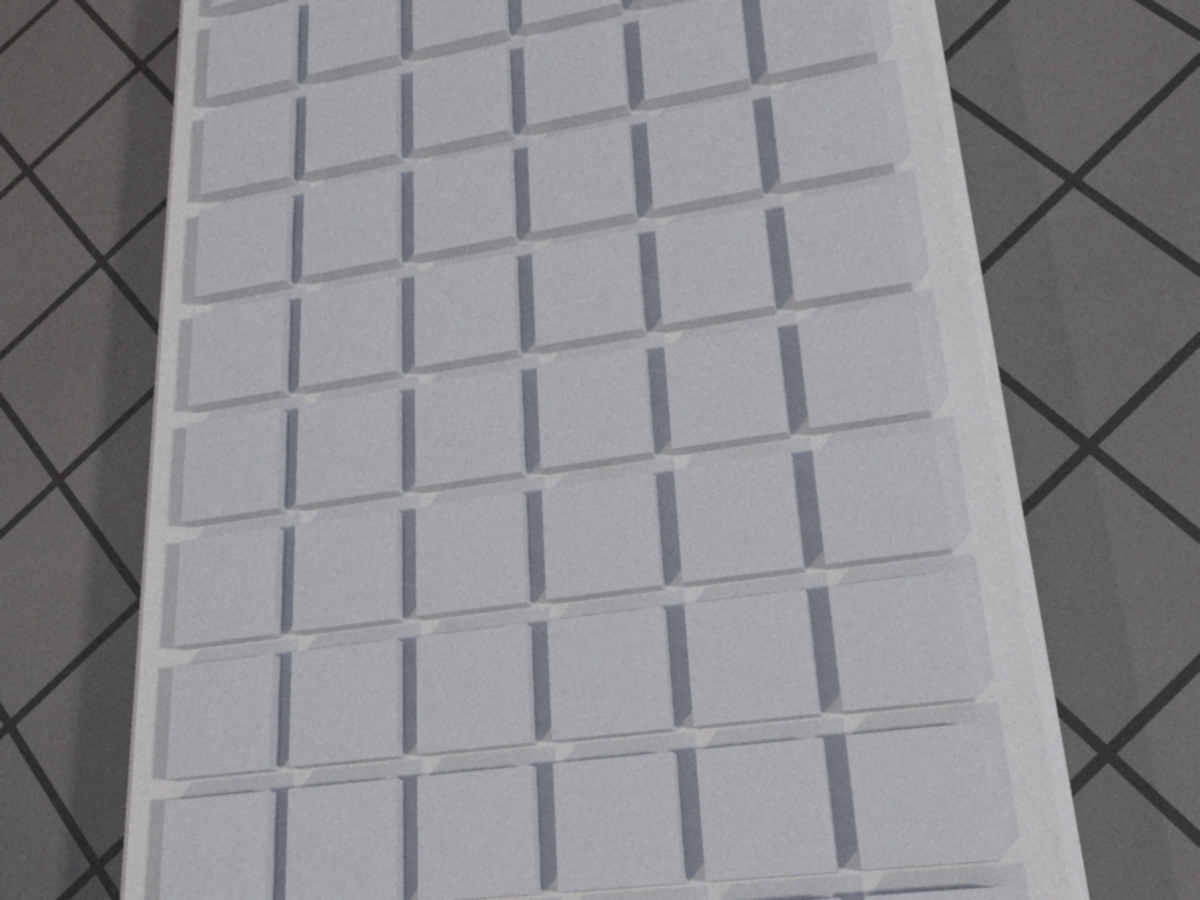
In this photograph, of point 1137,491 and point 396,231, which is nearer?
point 1137,491

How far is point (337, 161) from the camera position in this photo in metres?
0.222

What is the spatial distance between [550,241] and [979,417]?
7.0 centimetres

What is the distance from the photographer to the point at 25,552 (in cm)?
23.4

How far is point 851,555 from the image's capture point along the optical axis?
0.582 feet

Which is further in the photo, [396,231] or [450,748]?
[396,231]

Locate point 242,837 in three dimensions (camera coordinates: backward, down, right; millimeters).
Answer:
(-187, 53, -49)

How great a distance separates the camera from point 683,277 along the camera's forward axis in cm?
19.8

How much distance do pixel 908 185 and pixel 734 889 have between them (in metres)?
0.100

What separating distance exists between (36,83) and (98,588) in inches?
4.26

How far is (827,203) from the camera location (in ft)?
0.640

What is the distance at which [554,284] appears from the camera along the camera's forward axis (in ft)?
0.666

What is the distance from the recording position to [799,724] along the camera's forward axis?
0.175m

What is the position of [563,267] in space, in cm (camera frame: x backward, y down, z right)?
(-20.4, -2.7, -0.5)

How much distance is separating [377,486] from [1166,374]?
113 millimetres

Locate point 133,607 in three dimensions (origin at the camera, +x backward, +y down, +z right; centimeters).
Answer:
(-22.4, 2.6, -7.6)

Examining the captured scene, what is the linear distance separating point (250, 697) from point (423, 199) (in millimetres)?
80

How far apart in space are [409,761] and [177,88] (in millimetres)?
128

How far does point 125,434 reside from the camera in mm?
236

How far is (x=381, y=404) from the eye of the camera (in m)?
0.204
